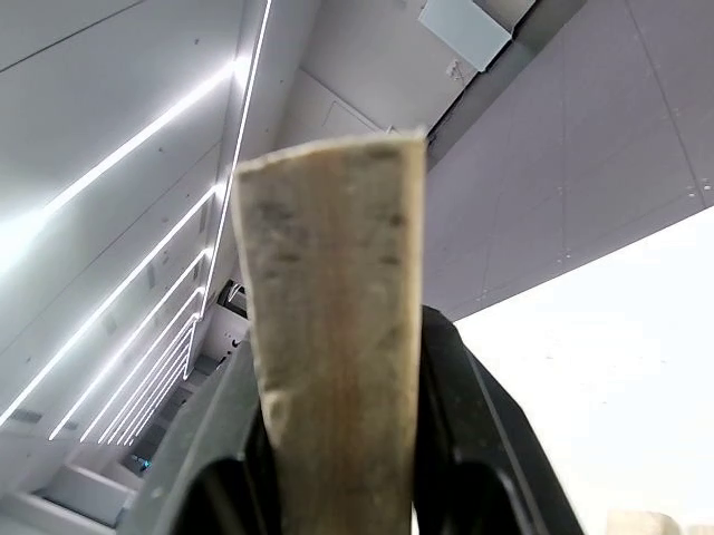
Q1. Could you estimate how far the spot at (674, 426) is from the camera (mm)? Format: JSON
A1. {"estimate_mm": 237}

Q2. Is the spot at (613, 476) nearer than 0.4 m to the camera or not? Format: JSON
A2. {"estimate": true}

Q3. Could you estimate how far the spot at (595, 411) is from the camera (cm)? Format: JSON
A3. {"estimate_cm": 29.4}

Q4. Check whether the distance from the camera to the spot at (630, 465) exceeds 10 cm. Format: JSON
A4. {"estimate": true}

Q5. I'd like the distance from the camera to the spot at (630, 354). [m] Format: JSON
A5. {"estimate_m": 0.292}

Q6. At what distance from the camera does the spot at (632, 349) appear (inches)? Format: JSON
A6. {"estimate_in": 11.6}

